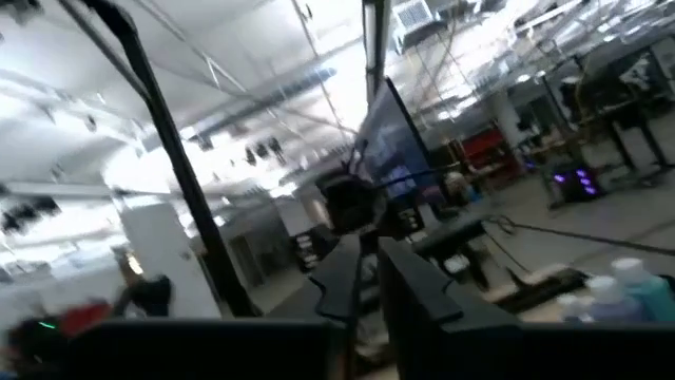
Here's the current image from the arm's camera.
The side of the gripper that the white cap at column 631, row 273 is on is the right.
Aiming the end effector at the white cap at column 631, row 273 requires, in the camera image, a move down.
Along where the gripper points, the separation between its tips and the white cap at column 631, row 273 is 24.2 cm.
